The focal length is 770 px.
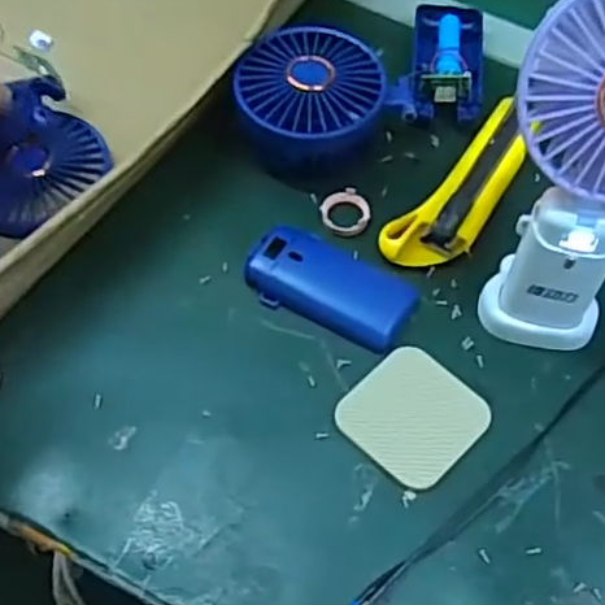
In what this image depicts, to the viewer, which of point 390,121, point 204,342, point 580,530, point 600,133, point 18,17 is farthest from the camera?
point 18,17

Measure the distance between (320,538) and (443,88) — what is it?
0.932 ft

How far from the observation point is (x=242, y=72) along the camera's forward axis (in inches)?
18.60

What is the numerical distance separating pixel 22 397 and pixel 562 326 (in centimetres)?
28.7

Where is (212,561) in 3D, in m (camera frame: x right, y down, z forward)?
(-0.043, 0.124, 0.359)

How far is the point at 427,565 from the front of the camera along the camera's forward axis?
35.3 cm

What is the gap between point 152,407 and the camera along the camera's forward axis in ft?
1.322

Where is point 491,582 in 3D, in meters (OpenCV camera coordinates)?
(0.090, 0.132, 0.346)

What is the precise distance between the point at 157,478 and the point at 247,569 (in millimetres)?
65

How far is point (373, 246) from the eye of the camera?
453 millimetres

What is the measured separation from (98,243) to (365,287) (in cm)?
15.5

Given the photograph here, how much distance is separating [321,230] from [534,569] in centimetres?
22.3

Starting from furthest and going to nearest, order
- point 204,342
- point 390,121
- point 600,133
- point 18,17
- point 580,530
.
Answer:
point 18,17
point 390,121
point 204,342
point 580,530
point 600,133

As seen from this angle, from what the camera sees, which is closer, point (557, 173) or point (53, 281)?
point (557, 173)

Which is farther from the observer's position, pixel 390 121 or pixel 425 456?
pixel 390 121

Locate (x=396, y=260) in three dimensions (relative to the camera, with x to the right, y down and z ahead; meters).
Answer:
(0.054, -0.022, 0.441)

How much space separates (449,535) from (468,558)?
0.014 meters

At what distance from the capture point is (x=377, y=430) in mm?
390

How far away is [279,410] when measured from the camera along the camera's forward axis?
0.399 m

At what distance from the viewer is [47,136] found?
473 millimetres

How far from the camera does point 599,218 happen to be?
0.346 m

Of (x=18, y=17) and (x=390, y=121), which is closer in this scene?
(x=390, y=121)

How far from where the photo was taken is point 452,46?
52.5cm
